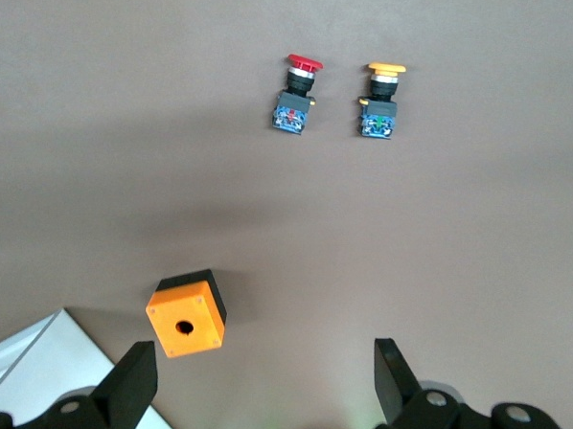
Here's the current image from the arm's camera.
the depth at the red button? Depth: 39.1 centimeters.
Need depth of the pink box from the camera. I can't answer that: there isn't a pink box in the photo.
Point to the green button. The camera can't see the green button from here.
